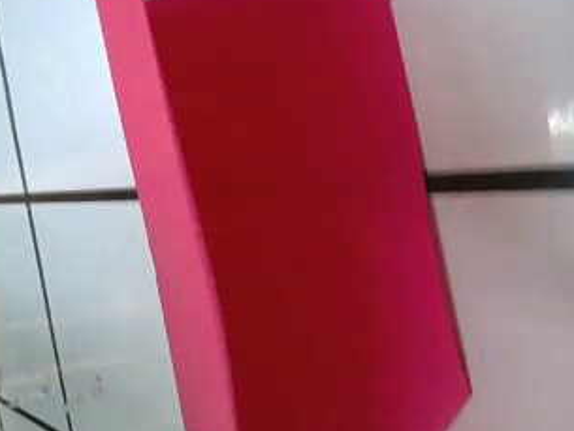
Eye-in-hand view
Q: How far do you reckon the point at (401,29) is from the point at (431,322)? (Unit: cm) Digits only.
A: 5.3
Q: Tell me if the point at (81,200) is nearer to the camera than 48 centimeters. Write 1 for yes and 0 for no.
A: 1
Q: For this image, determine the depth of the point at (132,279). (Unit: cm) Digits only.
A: 23.3
